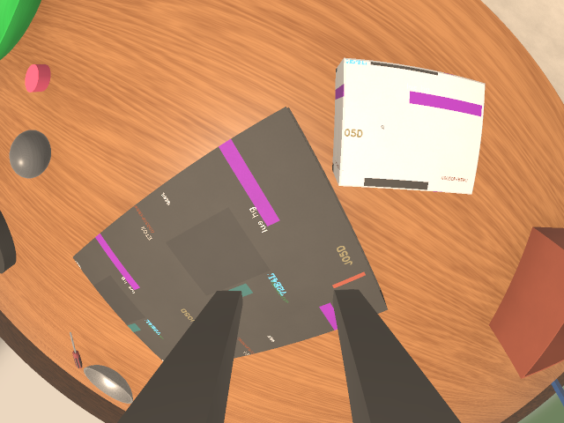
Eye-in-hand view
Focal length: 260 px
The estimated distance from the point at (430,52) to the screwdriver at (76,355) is 52.2 centimeters.
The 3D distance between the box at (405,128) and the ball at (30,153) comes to 24.5 centimeters.
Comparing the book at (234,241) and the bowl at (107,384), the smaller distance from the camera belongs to the book.
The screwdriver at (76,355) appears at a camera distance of 26.8 centimeters.
